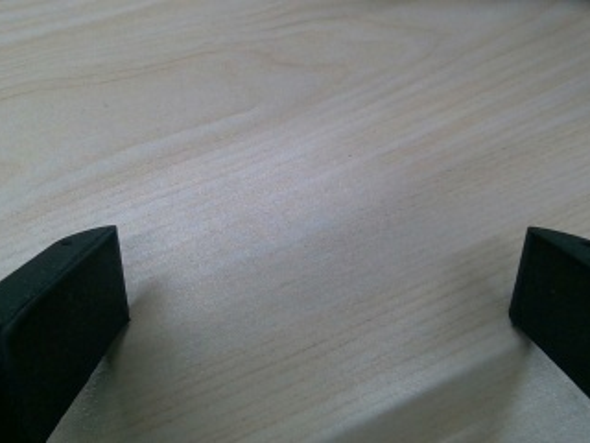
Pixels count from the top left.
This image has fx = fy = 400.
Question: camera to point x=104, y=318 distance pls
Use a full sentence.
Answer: Point x=104, y=318 sits 8.0 cm from the camera.

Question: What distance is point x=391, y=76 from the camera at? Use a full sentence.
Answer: Point x=391, y=76 is at a depth of 15.9 cm.

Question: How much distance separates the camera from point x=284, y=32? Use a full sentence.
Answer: The z-distance from the camera to point x=284, y=32 is 16.8 cm.

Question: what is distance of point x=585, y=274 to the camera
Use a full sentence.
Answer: Along the camera's viewing axis, point x=585, y=274 is 7.3 cm out.

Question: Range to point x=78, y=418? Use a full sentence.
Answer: The distance between the camera and point x=78, y=418 comes out to 8.9 cm.

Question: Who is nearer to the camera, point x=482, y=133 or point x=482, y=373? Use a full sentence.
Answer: Of the two, point x=482, y=133 and point x=482, y=373, the one nearest the camera is point x=482, y=373.

